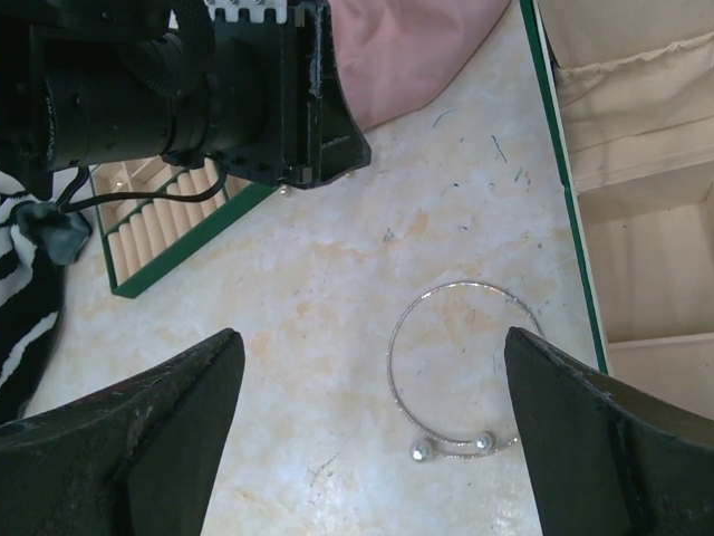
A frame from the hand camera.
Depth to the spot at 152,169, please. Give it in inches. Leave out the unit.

19.5

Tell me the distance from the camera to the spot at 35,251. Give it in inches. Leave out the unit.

20.3

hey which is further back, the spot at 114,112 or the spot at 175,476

spot at 114,112

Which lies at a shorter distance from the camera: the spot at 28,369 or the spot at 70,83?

spot at 70,83

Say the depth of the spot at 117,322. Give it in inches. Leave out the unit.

18.9

